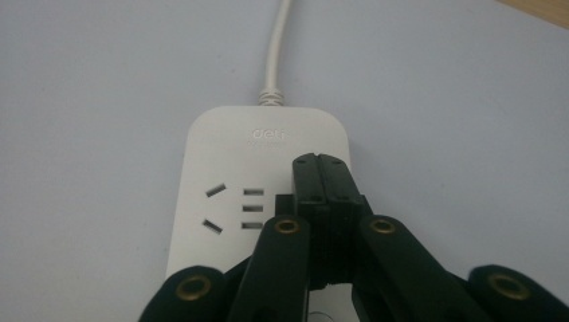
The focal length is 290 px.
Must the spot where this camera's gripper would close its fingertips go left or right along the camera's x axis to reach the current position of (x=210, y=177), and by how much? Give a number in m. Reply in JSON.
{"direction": "left", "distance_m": 0.037}

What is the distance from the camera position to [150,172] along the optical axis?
0.474ft

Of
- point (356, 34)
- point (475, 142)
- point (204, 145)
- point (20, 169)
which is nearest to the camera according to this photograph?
point (204, 145)

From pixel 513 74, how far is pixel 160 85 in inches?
8.66

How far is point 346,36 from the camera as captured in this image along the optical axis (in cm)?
18.9

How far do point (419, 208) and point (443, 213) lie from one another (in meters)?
0.012

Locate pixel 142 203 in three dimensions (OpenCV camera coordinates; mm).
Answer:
(-67, 20, 138)

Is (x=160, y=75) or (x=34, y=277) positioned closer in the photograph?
(x=34, y=277)

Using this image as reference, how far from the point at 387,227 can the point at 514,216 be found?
12.4 centimetres

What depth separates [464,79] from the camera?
182 mm

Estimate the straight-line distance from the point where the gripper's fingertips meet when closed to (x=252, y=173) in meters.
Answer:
0.021

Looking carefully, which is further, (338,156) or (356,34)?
(356,34)

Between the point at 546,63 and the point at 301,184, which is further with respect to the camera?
the point at 546,63

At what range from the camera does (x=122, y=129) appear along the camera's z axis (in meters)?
0.153

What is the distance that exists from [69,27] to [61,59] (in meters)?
0.026

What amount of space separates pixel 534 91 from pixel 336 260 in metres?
0.194

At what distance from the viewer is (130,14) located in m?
0.188

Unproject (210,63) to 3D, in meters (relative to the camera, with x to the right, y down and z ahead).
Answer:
(-0.044, -0.058, 0.175)

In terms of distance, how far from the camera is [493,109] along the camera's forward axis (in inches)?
6.85

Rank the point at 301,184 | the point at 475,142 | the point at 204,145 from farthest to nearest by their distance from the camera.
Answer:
the point at 475,142
the point at 204,145
the point at 301,184

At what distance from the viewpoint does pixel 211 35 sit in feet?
0.605

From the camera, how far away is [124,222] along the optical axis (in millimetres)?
134

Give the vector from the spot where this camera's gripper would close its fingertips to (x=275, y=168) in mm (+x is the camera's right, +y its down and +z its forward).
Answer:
(-12, -4, 2)

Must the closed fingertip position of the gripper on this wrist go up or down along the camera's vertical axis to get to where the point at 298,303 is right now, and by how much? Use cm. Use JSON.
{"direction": "down", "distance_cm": 1.6}

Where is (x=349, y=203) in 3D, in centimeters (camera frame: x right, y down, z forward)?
(1.5, 1.0, 6.8)

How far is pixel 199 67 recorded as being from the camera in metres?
0.173

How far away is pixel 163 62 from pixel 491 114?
19.8 centimetres
